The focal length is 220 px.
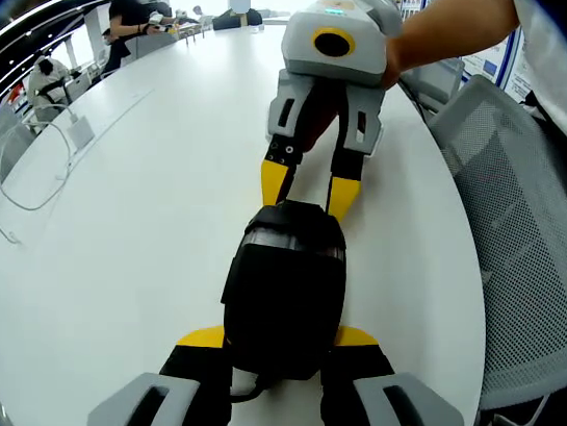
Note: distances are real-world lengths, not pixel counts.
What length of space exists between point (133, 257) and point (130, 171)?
13.0 cm

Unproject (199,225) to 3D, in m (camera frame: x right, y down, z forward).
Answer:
(-0.075, 0.010, 0.186)

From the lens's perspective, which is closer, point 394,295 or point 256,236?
point 256,236

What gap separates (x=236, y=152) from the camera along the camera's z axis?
245mm

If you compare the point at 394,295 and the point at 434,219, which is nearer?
the point at 394,295

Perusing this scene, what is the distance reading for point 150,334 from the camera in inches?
5.00

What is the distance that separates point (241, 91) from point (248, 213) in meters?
0.28

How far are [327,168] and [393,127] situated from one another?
0.558 ft

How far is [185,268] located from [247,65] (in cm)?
53.0

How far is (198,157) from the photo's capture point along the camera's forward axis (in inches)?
9.44

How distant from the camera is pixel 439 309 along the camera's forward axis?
0.14 m

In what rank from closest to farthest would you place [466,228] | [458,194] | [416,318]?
[416,318] < [466,228] < [458,194]

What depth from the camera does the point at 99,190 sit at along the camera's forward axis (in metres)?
0.21

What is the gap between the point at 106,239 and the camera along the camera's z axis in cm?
17.2

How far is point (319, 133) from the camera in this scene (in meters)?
0.19

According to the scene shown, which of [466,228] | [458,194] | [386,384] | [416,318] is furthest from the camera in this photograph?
[458,194]

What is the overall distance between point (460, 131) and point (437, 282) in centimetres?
27.6

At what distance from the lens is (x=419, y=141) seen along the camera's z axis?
285mm

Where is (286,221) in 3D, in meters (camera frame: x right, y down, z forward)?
(0.001, 0.003, 0.081)

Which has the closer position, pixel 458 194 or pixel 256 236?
pixel 256 236

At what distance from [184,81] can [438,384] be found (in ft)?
2.16

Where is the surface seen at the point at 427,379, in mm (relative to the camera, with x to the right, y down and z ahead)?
(117, 132, 110)

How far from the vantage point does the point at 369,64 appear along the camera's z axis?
119 millimetres
